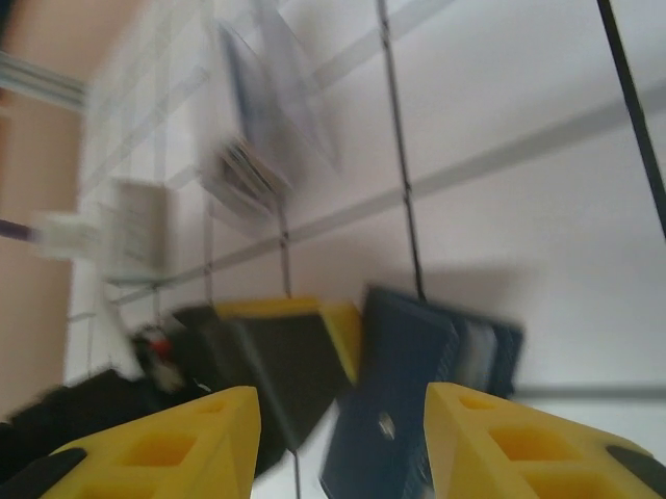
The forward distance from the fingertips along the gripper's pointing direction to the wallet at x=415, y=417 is 1.9 inches.
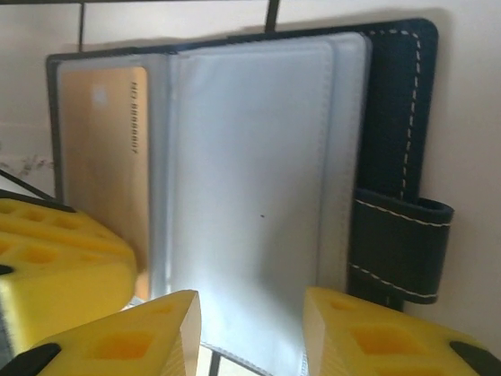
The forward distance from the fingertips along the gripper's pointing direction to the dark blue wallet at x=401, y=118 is 0.6 inches.
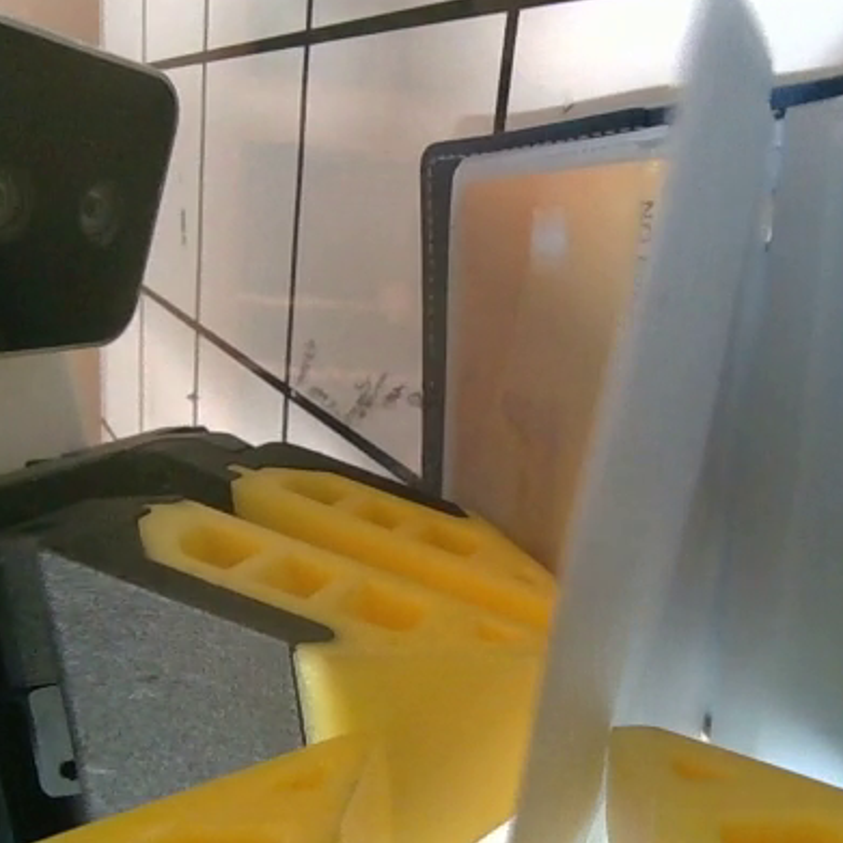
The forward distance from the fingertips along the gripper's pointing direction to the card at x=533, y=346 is 2.9 inches.
